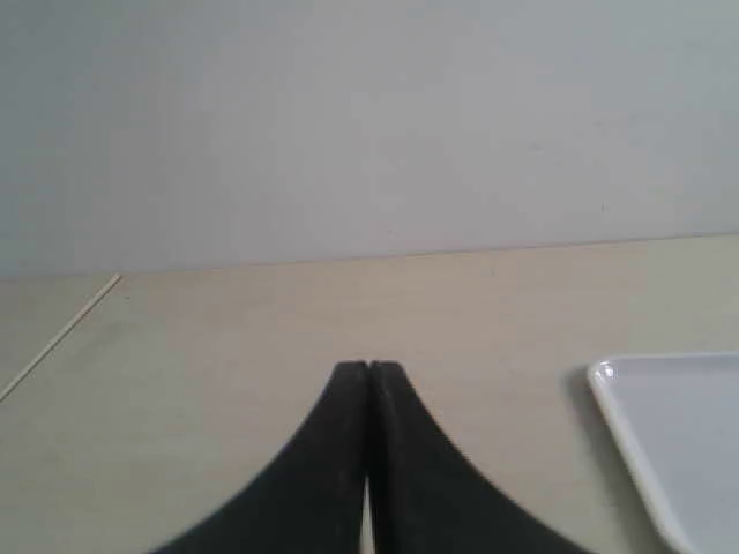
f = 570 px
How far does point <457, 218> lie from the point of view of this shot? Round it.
Point <457, 218> sits about 0.64 m away.
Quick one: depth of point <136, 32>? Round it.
Roughly 0.54 m from the viewpoint.
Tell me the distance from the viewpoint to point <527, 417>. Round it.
I'd say 0.42 m.
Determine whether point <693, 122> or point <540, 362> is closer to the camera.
Closer: point <540, 362>
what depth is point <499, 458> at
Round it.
Depth: 0.38 m.
